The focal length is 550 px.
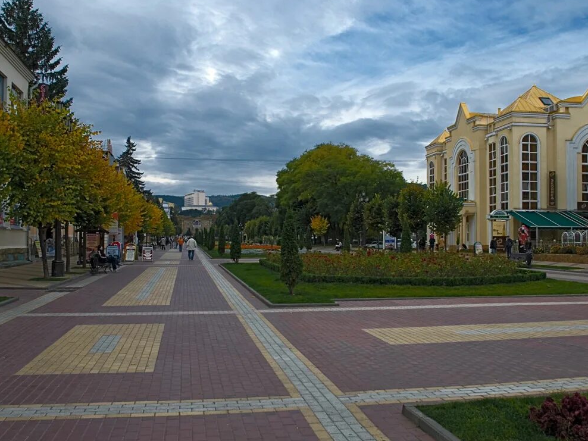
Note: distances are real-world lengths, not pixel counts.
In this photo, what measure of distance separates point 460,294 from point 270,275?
8.98 meters

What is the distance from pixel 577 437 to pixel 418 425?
4.78ft

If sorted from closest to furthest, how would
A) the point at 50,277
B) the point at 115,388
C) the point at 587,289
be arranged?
the point at 115,388 < the point at 587,289 < the point at 50,277

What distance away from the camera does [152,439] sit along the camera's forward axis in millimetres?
5131

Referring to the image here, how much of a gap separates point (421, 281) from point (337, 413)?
14187 millimetres

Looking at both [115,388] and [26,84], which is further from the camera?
[26,84]

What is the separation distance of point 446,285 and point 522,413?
14.3 metres

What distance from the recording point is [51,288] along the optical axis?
19.5m

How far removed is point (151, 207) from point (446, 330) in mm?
58786

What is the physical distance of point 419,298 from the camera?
54.8 feet

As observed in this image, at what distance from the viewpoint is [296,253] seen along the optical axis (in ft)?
53.4

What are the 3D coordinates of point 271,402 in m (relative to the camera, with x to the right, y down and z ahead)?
(-0.26, 2.08, 6.29)

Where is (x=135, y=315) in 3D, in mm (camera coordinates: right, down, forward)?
(-3809, 2290, 13301)

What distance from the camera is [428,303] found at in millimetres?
15700

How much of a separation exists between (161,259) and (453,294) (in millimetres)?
34022

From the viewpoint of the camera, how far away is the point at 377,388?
6.89 metres

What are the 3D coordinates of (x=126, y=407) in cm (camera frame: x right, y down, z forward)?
(-185, 207, 610)

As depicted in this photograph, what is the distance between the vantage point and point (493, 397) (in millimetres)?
6450

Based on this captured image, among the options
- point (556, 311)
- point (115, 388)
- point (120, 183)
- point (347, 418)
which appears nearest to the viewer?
point (347, 418)

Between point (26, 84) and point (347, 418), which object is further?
point (26, 84)

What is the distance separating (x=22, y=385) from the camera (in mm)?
6986

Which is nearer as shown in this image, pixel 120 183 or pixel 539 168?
pixel 120 183

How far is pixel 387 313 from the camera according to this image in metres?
13.7
